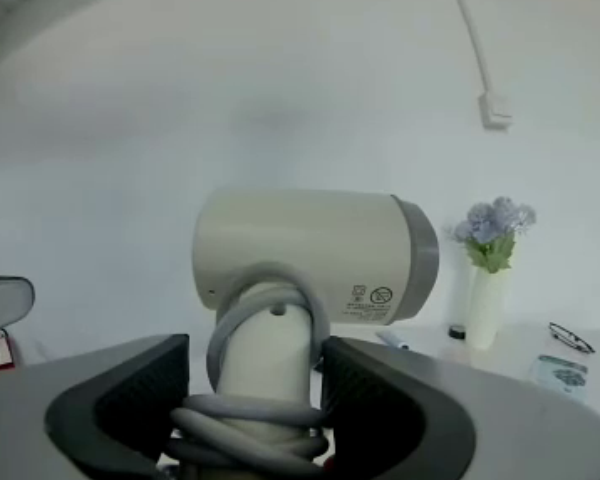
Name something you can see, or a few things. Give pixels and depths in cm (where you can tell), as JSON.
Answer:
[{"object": "hair dryer", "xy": [307, 259], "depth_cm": 11.4}, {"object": "grey cord", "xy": [248, 433]}]

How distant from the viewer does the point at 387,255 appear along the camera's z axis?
0.117 metres

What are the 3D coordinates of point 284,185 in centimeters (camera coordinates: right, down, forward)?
(-4.0, -14.1, 64.6)

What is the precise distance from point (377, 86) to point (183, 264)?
2.422 ft

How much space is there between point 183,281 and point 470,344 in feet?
2.485

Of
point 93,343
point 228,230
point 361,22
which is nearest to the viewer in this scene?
point 228,230

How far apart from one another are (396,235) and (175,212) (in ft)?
2.257

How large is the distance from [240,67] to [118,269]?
29.41 inches

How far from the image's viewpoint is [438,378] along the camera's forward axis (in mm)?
73

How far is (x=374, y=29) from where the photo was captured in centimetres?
59.3

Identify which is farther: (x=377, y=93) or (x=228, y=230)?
(x=377, y=93)

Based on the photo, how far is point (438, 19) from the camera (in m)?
0.577

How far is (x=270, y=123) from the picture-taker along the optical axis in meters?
0.634

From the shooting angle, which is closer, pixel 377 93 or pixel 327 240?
pixel 327 240

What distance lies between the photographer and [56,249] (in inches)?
27.91

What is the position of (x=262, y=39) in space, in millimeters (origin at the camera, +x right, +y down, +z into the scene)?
(-92, -591, 611)

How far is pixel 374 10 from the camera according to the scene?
58.6 centimetres

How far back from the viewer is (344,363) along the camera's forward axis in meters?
0.095
